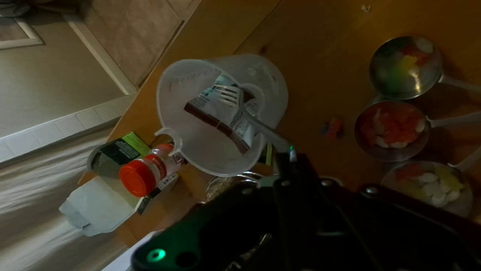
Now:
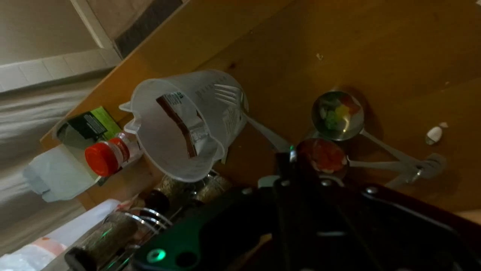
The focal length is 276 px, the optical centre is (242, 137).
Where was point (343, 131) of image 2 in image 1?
[413, 89]
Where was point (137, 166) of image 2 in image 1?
[176, 191]
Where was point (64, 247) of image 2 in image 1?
out of view
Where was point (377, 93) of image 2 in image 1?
[448, 32]
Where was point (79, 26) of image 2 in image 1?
[104, 78]
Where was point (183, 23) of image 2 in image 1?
[205, 17]
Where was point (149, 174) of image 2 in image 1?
[189, 195]
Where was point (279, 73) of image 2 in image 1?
[319, 43]
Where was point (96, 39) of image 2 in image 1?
[121, 87]
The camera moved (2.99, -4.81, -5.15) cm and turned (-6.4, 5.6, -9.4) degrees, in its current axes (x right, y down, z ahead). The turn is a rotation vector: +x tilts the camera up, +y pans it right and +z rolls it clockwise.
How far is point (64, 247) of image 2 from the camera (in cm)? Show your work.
In image 1: out of view, so can't triangulate
Estimated depth ≈ 58.6 cm
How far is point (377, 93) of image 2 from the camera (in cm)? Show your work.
In image 1: (448, 32)
Lens distortion: small
With the camera's turn undone = (448, 32) rotated by (6.4, -5.6, 9.4) degrees = (432, 37)
Shift in y = 37 − 93 = -56 px
Pixels from centre = 37 − 137 = -100 px
Depth = (focal length × move down − pixels from centre × move ahead) / shift = (276 × (-4.81) − (-100) × (-5.15)) / (-56) = (-1327.56 − 515) / (-56) = -1842.56 / (-56) = 32.9 cm
